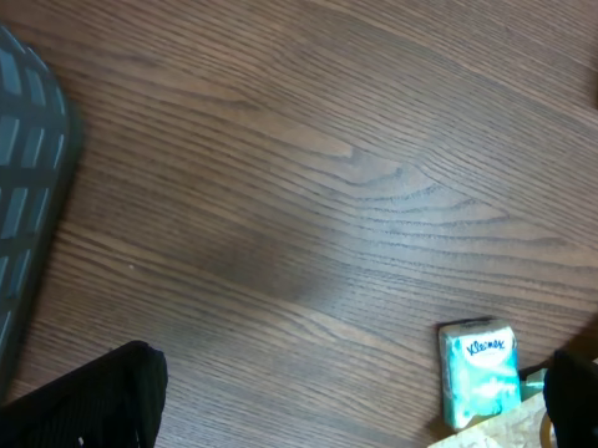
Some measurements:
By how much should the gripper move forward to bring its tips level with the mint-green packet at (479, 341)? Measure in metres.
0.15 metres
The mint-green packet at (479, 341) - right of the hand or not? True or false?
true
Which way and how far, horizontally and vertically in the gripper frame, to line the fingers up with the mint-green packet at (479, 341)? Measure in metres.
0.09 metres to the right, then 0.13 metres down
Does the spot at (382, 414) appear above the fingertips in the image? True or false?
false
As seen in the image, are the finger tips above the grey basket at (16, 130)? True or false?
false
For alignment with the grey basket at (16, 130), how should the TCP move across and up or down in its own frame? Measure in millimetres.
153 millimetres to the left, then 31 millimetres up
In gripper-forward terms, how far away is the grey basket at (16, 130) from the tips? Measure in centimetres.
11 centimetres
